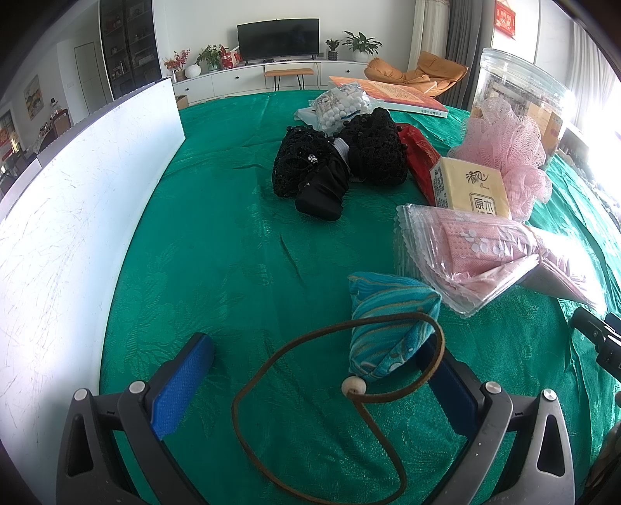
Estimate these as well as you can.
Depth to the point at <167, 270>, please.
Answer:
From where the picture was taken, the point at <167, 270> is about 14.5 centimeters away.
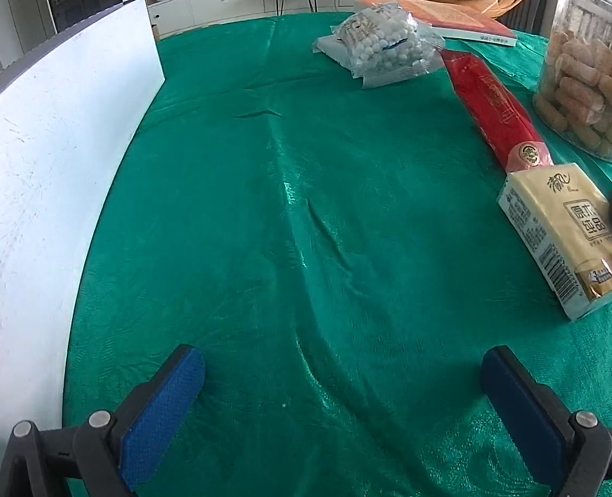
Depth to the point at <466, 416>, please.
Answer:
From where the picture was taken, the point at <466, 416> is about 9.7 centimeters away.
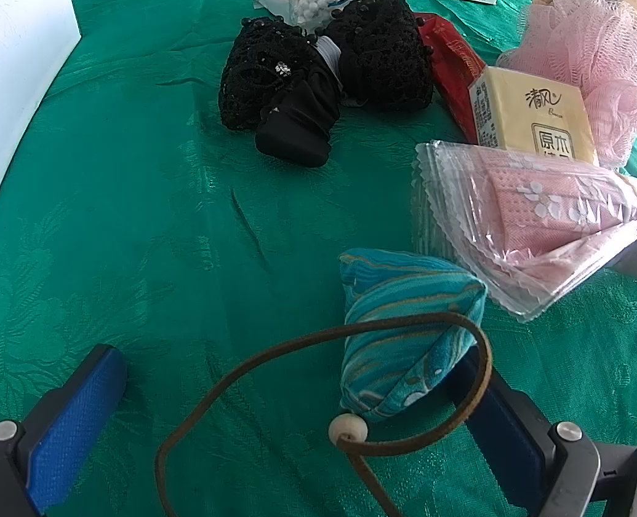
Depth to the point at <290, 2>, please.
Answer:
From where the picture was taken, the point at <290, 2> is about 21.2 centimeters away.
